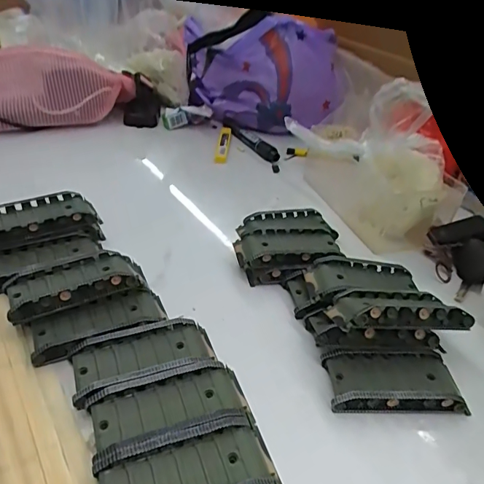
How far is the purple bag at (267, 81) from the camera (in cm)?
66.4
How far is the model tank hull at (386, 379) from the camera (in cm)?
30.7
